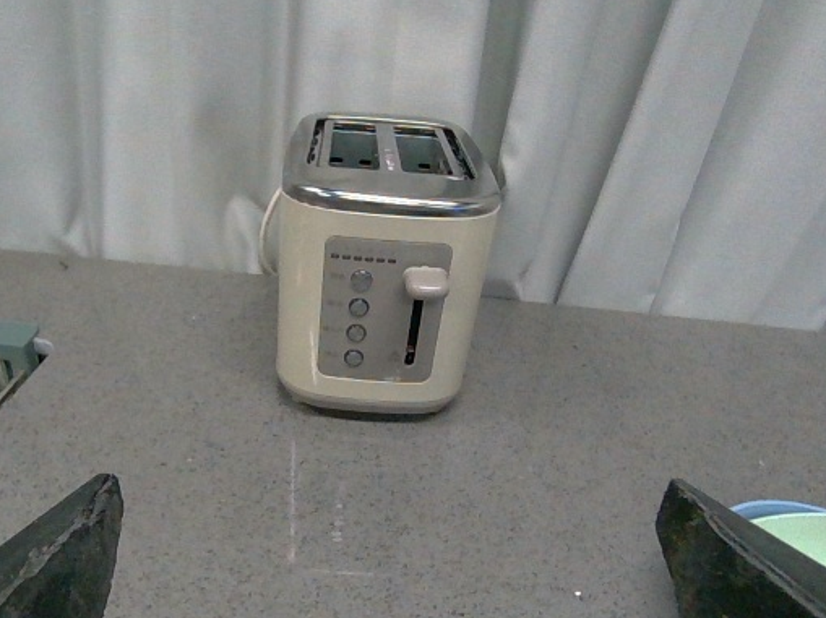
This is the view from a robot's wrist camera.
the green bowl near (813, 532) up/down from approach axis (gripper frame) ... 193 mm down
the blue bowl near (784, 508) up/down from approach axis (gripper frame) ... 190 mm down
the blue bowl near (784, 508) side relative to gripper (left/right) ... right
the blue bowl near (784, 508) forward separation from the gripper tips along the gripper's axis ... 212 mm
